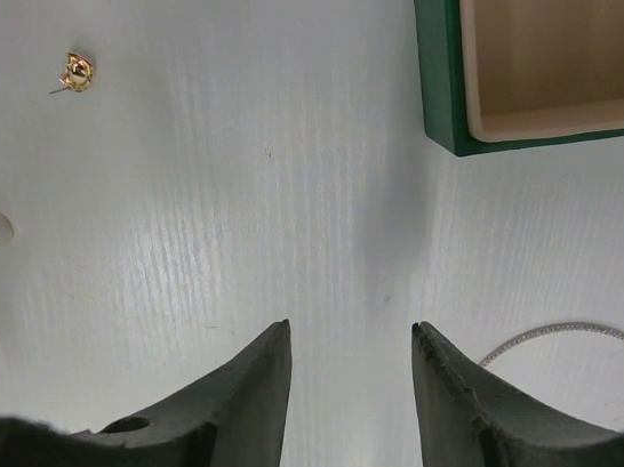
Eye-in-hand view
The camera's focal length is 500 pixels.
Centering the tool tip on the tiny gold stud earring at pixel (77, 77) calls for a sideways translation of 9.7 centimeters to the left.
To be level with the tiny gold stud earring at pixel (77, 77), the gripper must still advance 8.4 centimeters.
